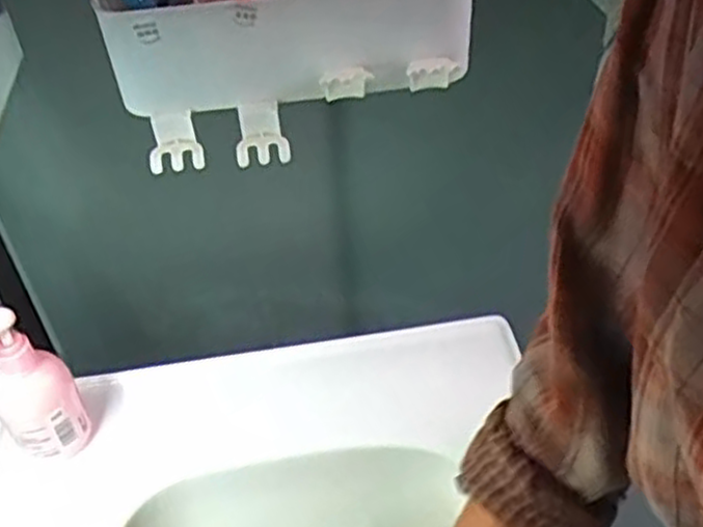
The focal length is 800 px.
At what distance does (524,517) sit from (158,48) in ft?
1.26

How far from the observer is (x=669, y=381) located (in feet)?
0.98

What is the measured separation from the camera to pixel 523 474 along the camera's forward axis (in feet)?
1.44

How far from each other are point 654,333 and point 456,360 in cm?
47.9

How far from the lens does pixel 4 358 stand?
2.000 ft

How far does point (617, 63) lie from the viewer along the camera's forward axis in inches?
12.48

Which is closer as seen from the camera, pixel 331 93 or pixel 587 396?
pixel 587 396

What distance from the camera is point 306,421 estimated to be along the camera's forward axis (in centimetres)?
76.7

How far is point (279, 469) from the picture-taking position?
68.6 centimetres

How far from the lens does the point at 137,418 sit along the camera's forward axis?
0.73 metres

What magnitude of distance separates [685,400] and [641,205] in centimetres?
9.7

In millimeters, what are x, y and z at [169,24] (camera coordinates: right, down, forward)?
(-122, -161, 536)

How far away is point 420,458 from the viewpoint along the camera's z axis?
2.243ft

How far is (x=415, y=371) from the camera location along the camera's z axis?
0.78 metres

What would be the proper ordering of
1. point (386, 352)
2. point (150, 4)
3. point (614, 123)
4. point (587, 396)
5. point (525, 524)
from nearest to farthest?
1. point (614, 123)
2. point (587, 396)
3. point (525, 524)
4. point (150, 4)
5. point (386, 352)

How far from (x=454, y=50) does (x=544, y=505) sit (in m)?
0.33

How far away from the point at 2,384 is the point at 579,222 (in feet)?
1.55

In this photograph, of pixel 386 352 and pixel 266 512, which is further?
pixel 386 352

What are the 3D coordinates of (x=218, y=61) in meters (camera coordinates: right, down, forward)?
(-0.093, -0.141, 0.556)

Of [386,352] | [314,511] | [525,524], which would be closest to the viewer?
[525,524]

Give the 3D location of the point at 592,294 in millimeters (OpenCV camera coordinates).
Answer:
(119, 15, 391)

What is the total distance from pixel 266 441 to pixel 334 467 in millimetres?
101

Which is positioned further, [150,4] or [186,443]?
[186,443]
